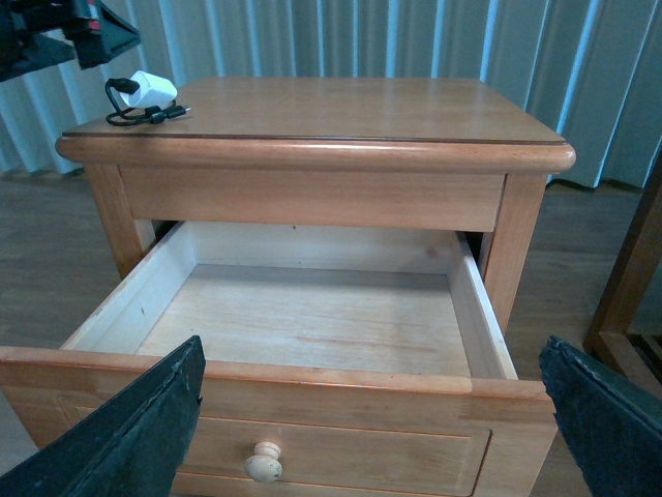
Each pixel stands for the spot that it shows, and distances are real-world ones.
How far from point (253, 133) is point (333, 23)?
1.122 meters

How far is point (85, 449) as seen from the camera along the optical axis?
2.45 inches

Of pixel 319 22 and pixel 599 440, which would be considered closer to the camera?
pixel 599 440

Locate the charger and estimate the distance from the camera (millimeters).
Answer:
(146, 89), 409 millimeters

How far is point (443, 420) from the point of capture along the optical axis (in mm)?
257

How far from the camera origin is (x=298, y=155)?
372mm

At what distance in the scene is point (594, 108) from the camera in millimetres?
1469

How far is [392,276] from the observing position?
0.523m

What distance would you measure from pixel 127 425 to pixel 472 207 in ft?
1.228

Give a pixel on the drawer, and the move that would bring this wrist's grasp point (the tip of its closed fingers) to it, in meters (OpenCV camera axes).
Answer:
[310,375], offset (-0.021, 0.053, 0.156)

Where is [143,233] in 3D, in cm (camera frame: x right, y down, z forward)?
(-20.9, -2.2, 45.4)

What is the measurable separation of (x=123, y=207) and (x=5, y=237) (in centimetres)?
122.9

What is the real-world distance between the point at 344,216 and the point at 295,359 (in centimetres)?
15.0

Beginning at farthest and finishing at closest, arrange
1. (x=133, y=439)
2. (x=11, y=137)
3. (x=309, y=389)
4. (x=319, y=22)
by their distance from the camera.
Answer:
(x=11, y=137), (x=319, y=22), (x=309, y=389), (x=133, y=439)

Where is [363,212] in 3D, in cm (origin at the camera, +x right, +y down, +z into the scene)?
(3.1, -4.0, 40.7)

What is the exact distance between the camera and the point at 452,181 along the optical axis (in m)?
0.380

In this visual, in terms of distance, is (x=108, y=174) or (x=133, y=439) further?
(x=108, y=174)

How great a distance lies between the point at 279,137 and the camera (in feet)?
1.235

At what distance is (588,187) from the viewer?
1.618m
